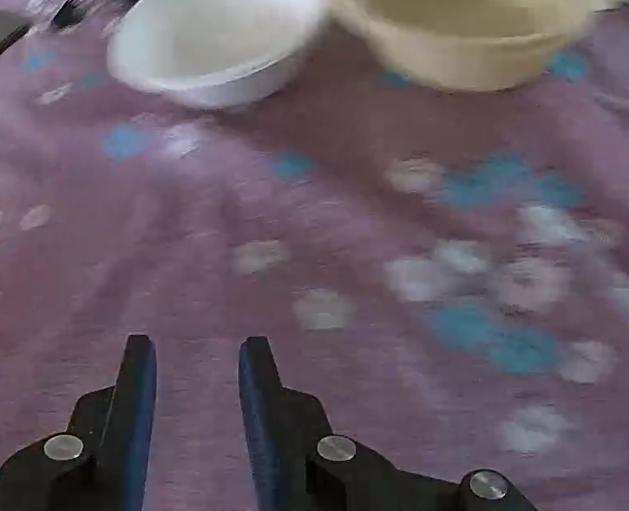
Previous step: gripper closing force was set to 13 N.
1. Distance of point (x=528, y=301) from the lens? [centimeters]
18.5
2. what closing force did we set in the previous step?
The closing force was set to 13 N.
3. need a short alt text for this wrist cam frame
Open gripper facing two bowls on floral fabric
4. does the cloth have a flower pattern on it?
Yes, it has blue and whitish flowers printed on it.
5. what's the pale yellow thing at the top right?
It looks like a pale yellow bowl, partly cut off by the top edge.
